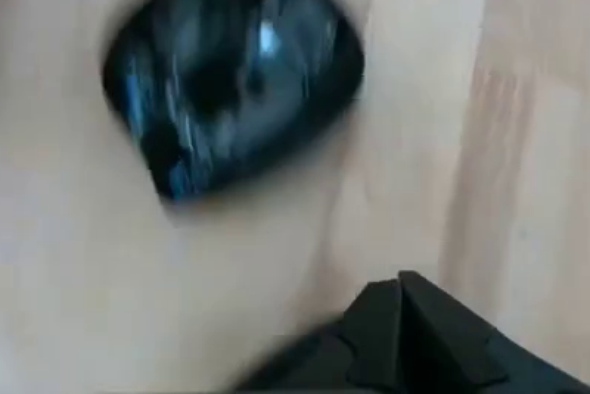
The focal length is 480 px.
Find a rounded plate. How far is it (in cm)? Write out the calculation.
Location: (233, 67)
Edge pixels: (127, 130), (337, 4)
Apparent size = sqrt((337 - 127)^2 + (130 - 4)^2) = 245 px
True size: about 8.0 cm
Depth = focal length * true size / apparent size = 480 * 8.0 / 245 = 15.7 cm
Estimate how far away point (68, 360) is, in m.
0.163
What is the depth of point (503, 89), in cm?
19.2
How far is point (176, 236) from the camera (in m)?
0.173
